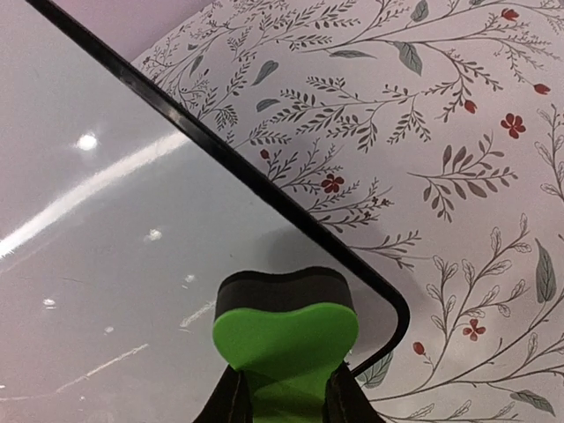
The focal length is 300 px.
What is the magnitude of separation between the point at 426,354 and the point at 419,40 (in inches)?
8.49

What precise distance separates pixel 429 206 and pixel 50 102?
19.5 cm

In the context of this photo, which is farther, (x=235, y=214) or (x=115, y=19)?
(x=115, y=19)

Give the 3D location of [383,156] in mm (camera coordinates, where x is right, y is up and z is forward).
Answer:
(64, 34, 183)

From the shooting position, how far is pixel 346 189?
0.191m

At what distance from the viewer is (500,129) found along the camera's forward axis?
147mm

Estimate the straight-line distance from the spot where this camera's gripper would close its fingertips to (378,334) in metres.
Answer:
0.054

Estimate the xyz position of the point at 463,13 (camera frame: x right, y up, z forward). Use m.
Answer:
(0.143, 0.155, 0.172)

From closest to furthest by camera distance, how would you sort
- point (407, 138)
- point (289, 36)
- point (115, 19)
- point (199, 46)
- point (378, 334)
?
point (378, 334), point (407, 138), point (289, 36), point (199, 46), point (115, 19)

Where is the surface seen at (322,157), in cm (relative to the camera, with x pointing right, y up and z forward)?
(2.7, 3.7, 20.5)

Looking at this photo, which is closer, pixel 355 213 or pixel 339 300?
pixel 339 300

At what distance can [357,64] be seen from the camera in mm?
210

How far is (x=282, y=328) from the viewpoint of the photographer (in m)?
0.070

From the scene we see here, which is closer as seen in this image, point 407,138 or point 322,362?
point 322,362

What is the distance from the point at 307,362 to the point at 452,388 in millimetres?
118

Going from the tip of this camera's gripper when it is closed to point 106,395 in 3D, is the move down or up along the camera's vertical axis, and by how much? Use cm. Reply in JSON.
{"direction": "down", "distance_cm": 6.0}

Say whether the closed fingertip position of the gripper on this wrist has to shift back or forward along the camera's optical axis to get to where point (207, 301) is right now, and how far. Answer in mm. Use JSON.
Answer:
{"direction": "forward", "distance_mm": 24}

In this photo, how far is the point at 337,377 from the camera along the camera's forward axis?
0.078 m

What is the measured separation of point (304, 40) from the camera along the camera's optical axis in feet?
0.798

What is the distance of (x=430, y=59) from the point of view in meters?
0.181

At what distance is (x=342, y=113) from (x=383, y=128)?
3.4cm

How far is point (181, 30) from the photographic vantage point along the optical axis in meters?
0.374

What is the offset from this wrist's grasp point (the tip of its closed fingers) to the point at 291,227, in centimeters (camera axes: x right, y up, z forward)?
(0.1, 4.6, 1.5)

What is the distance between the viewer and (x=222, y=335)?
0.233 ft

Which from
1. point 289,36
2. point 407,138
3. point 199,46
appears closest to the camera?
point 407,138

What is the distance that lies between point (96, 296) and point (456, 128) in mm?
219

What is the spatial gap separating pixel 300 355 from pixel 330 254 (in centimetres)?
4.7
